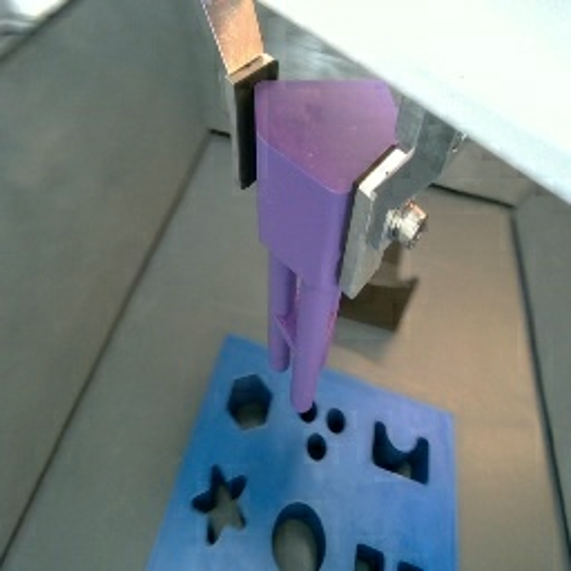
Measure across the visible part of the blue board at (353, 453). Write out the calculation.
Physical size ≈ 23.7 cm
Edges: (186, 453), (453, 453)
Apparent size = 453 - 186 = 267 px
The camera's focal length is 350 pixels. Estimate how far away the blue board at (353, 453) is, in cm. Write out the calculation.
Depth = focal length · physical size / apparent size = 350 · 23.7 / 267 = 31.1 cm
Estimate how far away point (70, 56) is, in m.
0.42
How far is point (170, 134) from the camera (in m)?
0.52
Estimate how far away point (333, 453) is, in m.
0.31
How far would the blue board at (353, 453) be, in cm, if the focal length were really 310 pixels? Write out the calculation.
Depth = focal length · physical size / apparent size = 310 · 23.7 / 267 = 27.5 cm
